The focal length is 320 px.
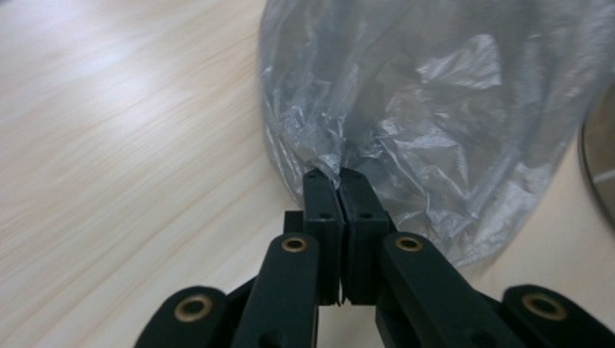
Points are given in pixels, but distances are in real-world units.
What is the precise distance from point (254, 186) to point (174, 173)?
0.043 meters

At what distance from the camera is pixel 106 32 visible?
219mm

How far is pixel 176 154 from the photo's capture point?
0.536 feet

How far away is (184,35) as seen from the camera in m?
0.210

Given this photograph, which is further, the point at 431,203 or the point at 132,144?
the point at 132,144

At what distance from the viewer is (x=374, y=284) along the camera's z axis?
81mm

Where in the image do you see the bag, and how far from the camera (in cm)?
(441, 109), 13.8 cm

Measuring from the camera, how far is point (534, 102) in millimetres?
140

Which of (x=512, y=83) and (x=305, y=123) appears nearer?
(x=305, y=123)

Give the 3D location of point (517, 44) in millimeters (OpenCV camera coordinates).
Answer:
(109, -68, 162)

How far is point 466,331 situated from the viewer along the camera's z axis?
0.048 m

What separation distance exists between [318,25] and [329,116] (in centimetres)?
6.6

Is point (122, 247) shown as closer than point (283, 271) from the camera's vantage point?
No

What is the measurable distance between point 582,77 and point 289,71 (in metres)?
0.134

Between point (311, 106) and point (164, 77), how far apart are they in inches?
4.53

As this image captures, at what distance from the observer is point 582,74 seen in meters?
0.145

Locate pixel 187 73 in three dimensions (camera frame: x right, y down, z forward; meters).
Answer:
(-0.073, -0.062, 0.192)

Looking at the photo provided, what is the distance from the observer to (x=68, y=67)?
205 millimetres
